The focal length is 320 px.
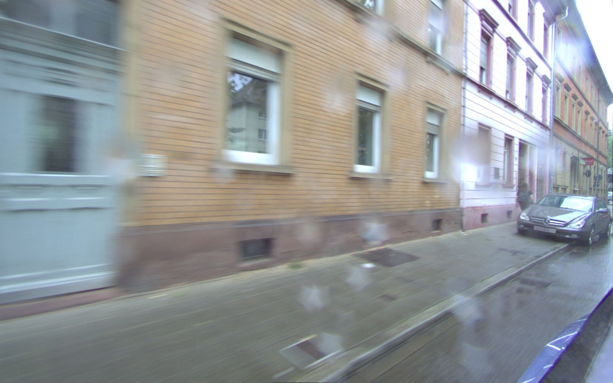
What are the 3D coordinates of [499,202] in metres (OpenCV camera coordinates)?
(7.53, 0.52, 12.11)

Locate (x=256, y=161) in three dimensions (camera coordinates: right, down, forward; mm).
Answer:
(-731, -405, 5101)

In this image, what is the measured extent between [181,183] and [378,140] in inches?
183

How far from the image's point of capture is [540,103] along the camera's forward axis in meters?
15.9

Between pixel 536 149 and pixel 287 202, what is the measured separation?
1594cm

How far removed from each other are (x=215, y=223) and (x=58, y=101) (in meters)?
2.20

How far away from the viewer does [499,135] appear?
1195 cm

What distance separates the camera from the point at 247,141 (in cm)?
541

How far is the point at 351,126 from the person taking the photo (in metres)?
6.30

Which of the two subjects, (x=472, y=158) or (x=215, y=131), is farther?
(x=472, y=158)

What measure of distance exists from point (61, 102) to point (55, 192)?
95 cm

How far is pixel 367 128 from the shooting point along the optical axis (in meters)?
7.57

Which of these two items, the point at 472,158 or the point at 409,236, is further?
the point at 472,158

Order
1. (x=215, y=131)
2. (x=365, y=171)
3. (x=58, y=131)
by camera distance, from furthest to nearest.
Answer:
(x=365, y=171), (x=215, y=131), (x=58, y=131)

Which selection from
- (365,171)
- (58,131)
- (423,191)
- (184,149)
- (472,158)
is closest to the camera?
(58,131)

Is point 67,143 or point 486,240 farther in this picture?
point 486,240

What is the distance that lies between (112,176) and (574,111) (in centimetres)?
2834

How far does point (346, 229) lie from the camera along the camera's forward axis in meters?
6.10

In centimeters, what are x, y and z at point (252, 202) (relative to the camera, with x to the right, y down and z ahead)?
(-76, 22, 482)

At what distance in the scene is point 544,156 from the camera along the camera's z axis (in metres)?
17.2

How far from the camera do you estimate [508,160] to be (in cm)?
1344

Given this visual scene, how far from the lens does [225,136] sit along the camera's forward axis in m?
4.53

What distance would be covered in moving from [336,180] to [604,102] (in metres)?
42.3
